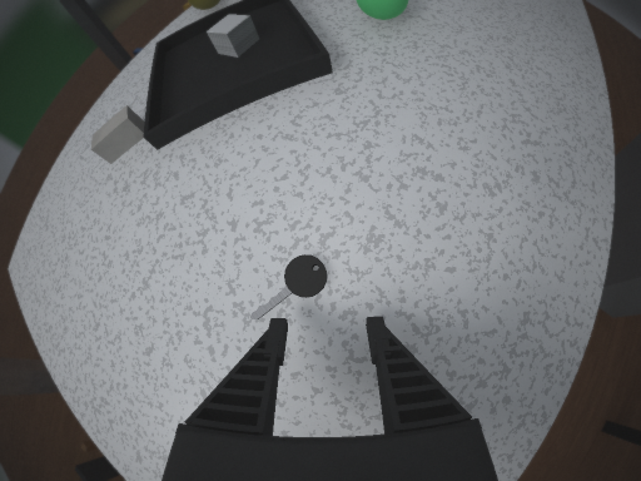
What's the difference between how far the cube @ [233, 35] is and how far the key @ [297, 282] is from the camera?
Answer:
Looks like 52 millimetres.
How far does the point at [632, 278] lie from the point of view of this shot?
Answer:
About 560 millimetres from the camera.
Okay, the point at [339, 34] versus the point at [217, 286]: which one's closer to the camera?
Answer:
The point at [217, 286].
For this image, determine the depth of the point at [518, 44].
Answer:
Close to 209 millimetres.
Who's closer to the camera, the tray @ [210, 72] or the point at [200, 332]?
Answer:
It's the point at [200, 332].
Which is more close to camera, the point at [490, 24] or the point at [323, 480]?
Answer:
It's the point at [323, 480].
